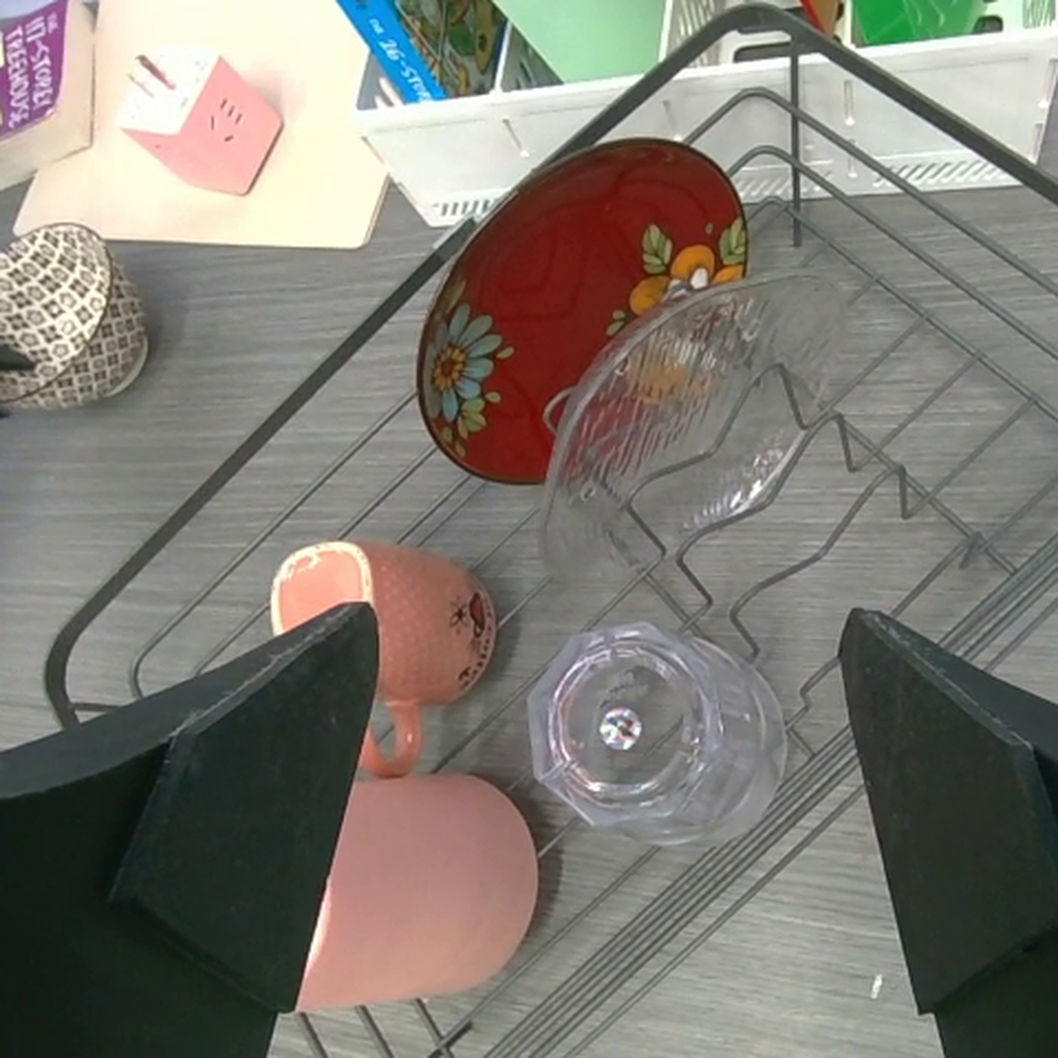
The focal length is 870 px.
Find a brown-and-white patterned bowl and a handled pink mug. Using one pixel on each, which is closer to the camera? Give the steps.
Brown-and-white patterned bowl: at (56, 298), depth ≈ 53.9 cm
Handled pink mug: at (433, 882), depth ≈ 28.9 cm
Depths: 28.9 < 53.9
Closer to the camera: handled pink mug
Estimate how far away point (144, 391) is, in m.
0.532
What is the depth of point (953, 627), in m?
0.360
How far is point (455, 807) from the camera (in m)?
0.327
